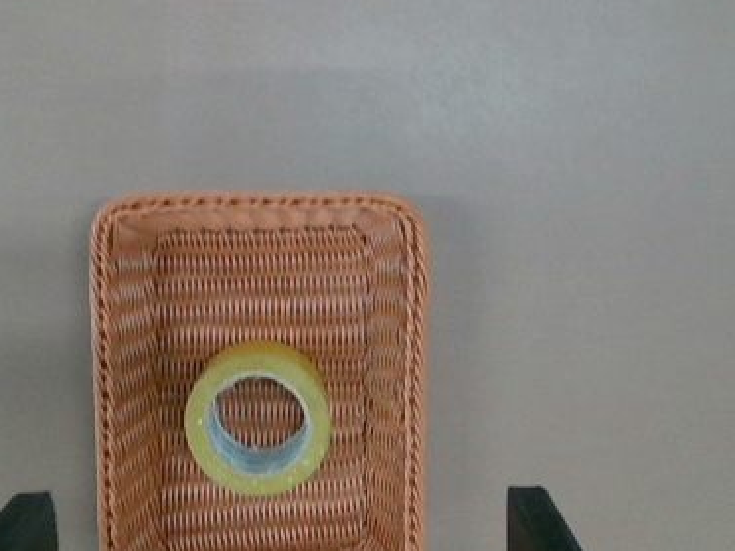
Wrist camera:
A straight line from the basket at pixel (198, 271) to the tape at pixel (245, 469) would be 6.3 inches long.
To fit around the tape at pixel (245, 469), the fingers should spread 4.3 inches.
